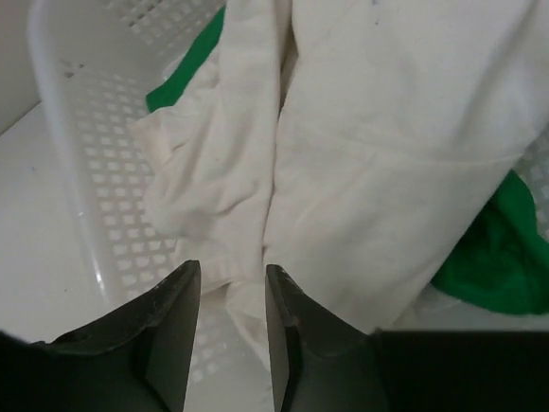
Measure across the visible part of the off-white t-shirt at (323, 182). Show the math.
Physical size ≈ 20.8 cm
Opposite edges: (151, 182), (500, 182)
Apparent size = 500 - 151 = 349 px
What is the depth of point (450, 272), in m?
0.203
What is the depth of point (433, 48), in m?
0.156
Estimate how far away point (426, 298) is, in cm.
22.4
